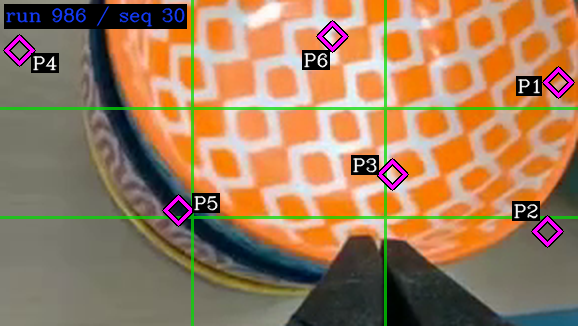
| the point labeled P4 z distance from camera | 23 cm |
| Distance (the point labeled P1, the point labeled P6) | 7 cm |
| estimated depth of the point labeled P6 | 21 cm |
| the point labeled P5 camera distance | 16 cm |
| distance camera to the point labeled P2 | 27 cm |
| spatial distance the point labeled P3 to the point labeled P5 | 7 cm |
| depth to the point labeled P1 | 18 cm |
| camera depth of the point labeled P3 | 20 cm |
